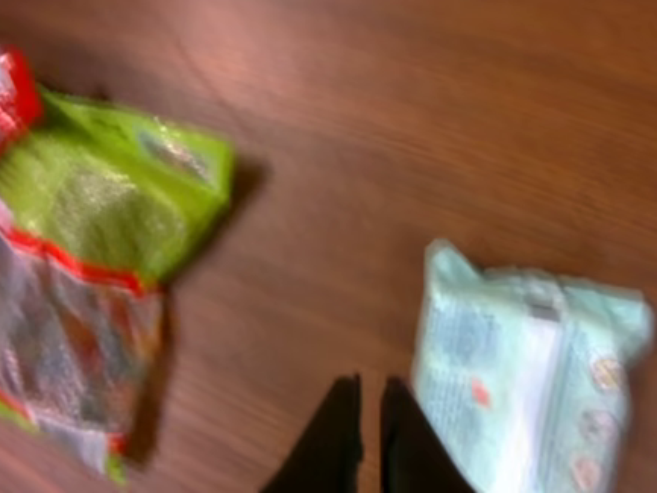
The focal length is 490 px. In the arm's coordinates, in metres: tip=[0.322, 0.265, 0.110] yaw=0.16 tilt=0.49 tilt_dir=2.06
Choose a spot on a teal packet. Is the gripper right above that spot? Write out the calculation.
Teal packet: pixel (534, 335)
Going straight down, the gripper lands at: (418, 308)
Offset right in the picture: about 0.045 m
Offset up in the picture: about -0.005 m
Picture right, in the arm's axes = (cos(yaw), sin(yaw)) = (cos(0.16), sin(0.16)) = (0.987, 0.159)
Picture up, in the arm's axes = (-sin(yaw), cos(yaw)) = (-0.159, 0.987)
Move = offset right * picture right + offset up * picture up = 0.045 * (0.987, 0.159) + (-0.005) * (-0.159, 0.987) = (0.045, 0.002) m
Goal = tip + move = (0.322, 0.265) + (0.045, 0.002) = (0.367, 0.267) m
Distance to move = sqrt(0.045^2 + 0.002^2) = 0.045 m
Lined up (within 0.02 m)? 0.045 >= 0.02, so no
